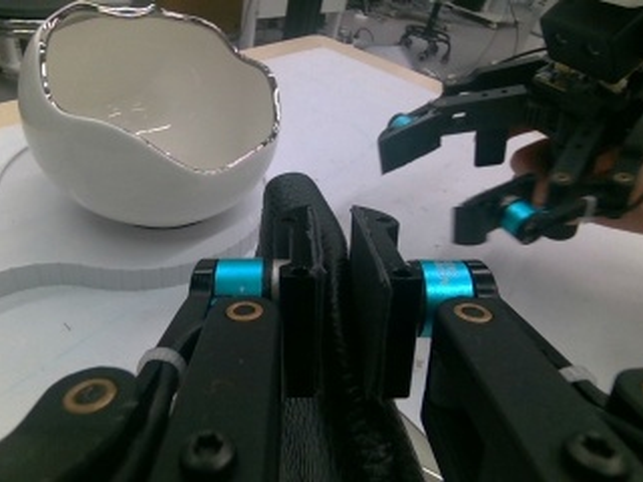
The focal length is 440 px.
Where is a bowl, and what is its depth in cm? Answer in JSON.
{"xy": [149, 105], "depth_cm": 27.6}
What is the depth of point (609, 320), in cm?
28.6
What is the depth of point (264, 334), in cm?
6.7
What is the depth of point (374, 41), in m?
2.919
